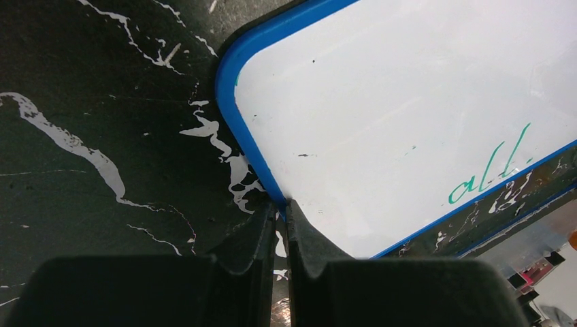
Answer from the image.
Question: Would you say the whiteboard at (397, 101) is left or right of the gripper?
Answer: Right.

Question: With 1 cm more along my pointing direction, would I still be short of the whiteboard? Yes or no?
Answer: Yes.

